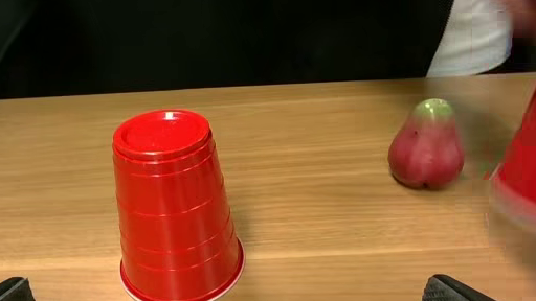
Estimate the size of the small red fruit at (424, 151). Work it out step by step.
Real span ≈ 7.7 cm
Endpoints: (417, 106), (431, 189)
Apparent span = √((431 - 417)² + (189 - 106)²) = 84 px
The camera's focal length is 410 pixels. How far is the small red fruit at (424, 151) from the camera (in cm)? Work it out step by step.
Distance from the camera = focal length · real span / apparent span = 410 · 7.7 / 84 = 37.6 cm
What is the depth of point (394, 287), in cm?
28.5
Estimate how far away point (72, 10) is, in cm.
62.5
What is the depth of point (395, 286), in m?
0.285
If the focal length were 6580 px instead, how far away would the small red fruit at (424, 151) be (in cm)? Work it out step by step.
Distance from the camera = focal length · real span / apparent span = 6580 · 7.7 / 84 = 603.2 cm
